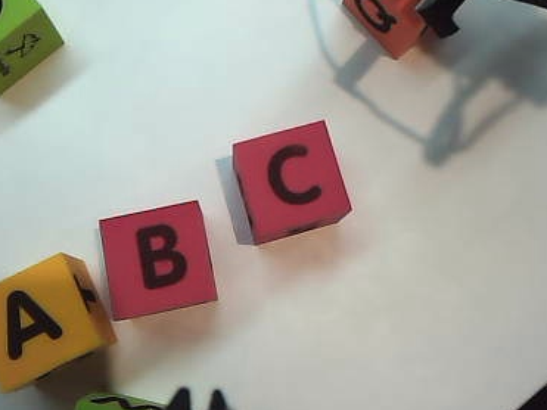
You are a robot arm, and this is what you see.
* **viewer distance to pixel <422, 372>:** 15.1 inches.
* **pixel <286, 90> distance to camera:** 15.9 inches.
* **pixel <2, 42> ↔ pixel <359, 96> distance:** 8.1 inches.
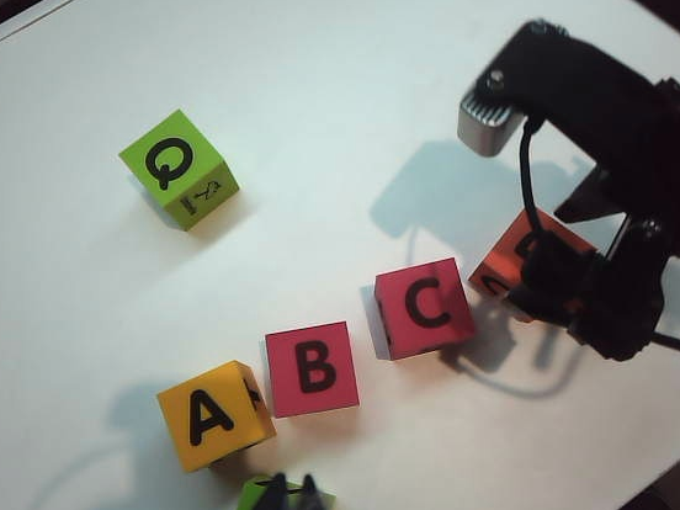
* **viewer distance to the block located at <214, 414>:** 12.9 inches.
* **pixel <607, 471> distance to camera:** 14.0 inches.
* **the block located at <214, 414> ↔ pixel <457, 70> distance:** 12.2 inches.
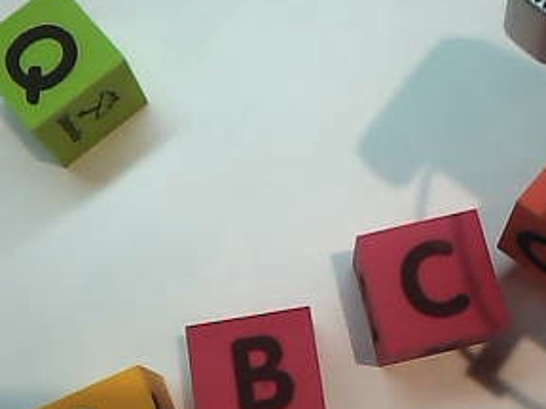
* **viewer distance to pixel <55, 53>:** 15.0 inches.
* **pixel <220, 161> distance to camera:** 16.4 inches.
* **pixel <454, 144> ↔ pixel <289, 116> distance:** 3.2 inches.
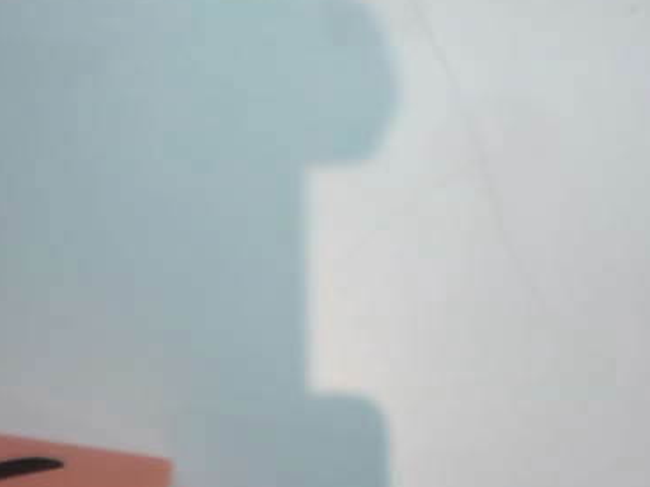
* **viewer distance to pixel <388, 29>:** 5.8 inches.
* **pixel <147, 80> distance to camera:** 5.6 inches.
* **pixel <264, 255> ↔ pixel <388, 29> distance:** 1.8 inches.
